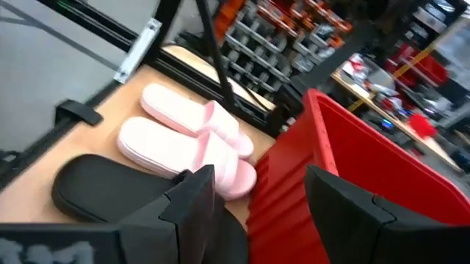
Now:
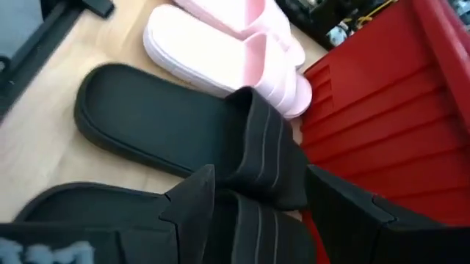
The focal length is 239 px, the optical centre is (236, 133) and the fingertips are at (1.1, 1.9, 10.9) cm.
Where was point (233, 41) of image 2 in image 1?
[187, 138]
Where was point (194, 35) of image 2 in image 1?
[155, 135]
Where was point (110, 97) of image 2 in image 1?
[79, 176]
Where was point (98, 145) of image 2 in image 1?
[63, 213]
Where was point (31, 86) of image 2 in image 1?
[27, 170]
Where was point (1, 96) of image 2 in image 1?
[2, 177]
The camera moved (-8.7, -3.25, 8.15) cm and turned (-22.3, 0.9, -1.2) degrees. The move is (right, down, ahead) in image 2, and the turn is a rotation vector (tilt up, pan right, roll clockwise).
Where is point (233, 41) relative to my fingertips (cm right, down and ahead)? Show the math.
Match in image 1: (187, 138)
Lens distortion: small
With the camera's turn undone = (187, 138) rotated by (22.3, -0.9, 1.2) degrees = (180, 39)
Parallax in x = 180 - 233 = -53 px
Pixels from centre = 180 - 236 = -56 px
Depth = (focal length × move right - pixels from centre × move ahead) / parallax = (239 × (-8.7) - (-56) × 8.15) / (-53) = (-2079.3 - (-456.4)) / (-53) = -1622.9 / (-53) = 30.6 cm
Right of the camera = (x - centre x) × depth / focal length = (233 - 236) × 30.6 / 239 = -0.4 cm
Down from the camera = (y - centre y) × depth / focal length = (41 - 133) × 30.6 / 239 = -11.8 cm
Offset = (right, down, depth) - fingertips = (-0.4, -11.8, 30.6) - (1.1, 1.9, 10.9) = (-1.5, -13.7, 19.7) cm
If I closed now, would that point be between the fingertips? no
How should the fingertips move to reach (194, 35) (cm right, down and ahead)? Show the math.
Match in image 1: (155, 135)
Lens distortion: small
With the camera's turn undone = (155, 135) rotated by (22.3, -0.9, 1.2) degrees = (145, 35)
Parallax in x = 145 - 194 = -49 px
Pixels from centre = 145 - 236 = -91 px
Depth = (focal length × move right - pixels from centre × move ahead) / parallax = (239 × (-8.7) - (-91) × 8.15) / (-49) = (-2079.3 - (-741.65)) / (-49) = -1337.65 / (-49) = 27.3 cm
Right of the camera = (x - centre x) × depth / focal length = (194 - 236) × 27.3 / 239 = -4.8 cm
Down from the camera = (y - centre y) × depth / focal length = (35 - 133) × 27.3 / 239 = -11.2 cm
Offset = (right, down, depth) - fingertips = (-4.8, -11.2, 27.3) - (1.1, 1.9, 10.9) = (-5.9, -13.1, 16.4) cm
If I closed now, would that point be between the fingertips? no
